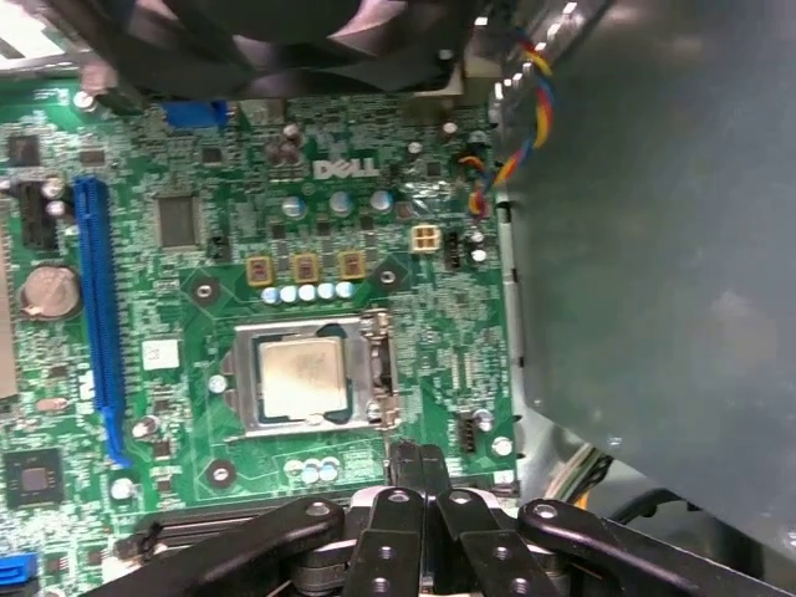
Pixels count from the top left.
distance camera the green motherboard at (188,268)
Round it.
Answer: 20 centimetres
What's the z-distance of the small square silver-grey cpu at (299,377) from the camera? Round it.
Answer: 20 centimetres
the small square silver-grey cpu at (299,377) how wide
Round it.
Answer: 3 centimetres
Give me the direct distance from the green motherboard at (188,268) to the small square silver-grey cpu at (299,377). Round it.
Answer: 6 centimetres
